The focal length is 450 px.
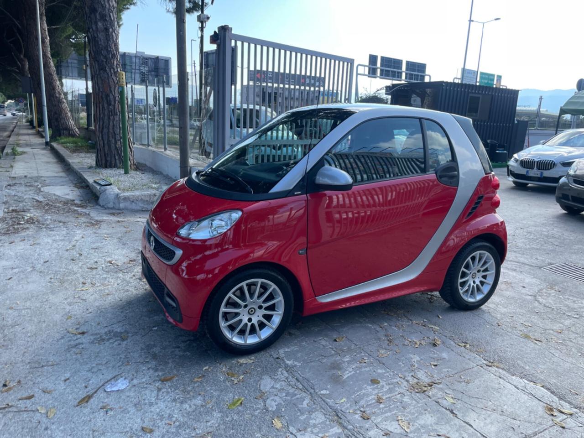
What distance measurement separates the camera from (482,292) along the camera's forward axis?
434cm

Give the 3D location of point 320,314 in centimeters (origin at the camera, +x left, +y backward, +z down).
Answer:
(-26, -405, 86)

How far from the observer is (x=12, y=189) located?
893 cm

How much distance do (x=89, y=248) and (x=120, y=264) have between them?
0.78 m

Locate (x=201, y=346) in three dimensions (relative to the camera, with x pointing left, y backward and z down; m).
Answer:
(0.69, -3.44, 0.97)

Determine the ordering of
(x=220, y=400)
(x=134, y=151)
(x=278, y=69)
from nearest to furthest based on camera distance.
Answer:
1. (x=220, y=400)
2. (x=278, y=69)
3. (x=134, y=151)

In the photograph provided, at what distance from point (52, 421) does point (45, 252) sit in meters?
3.28

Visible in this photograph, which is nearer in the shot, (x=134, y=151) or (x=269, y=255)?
(x=269, y=255)

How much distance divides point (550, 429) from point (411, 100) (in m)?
17.3

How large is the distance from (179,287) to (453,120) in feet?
9.31

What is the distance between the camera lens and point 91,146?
1762 cm

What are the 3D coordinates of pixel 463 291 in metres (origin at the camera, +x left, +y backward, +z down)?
(-1.60, -4.22, 0.68)

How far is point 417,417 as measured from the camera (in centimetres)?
274

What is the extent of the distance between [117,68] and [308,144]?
8.47 m

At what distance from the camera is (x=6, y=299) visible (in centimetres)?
411

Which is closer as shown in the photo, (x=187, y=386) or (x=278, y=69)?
(x=187, y=386)

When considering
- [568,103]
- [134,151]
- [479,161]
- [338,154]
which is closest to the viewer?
[338,154]

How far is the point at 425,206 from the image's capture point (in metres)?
3.82

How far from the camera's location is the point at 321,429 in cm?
261

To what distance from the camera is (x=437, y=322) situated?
13.2 ft

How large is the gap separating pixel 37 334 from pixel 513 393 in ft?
11.6

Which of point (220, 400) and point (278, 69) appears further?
point (278, 69)

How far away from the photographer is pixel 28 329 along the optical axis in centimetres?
362
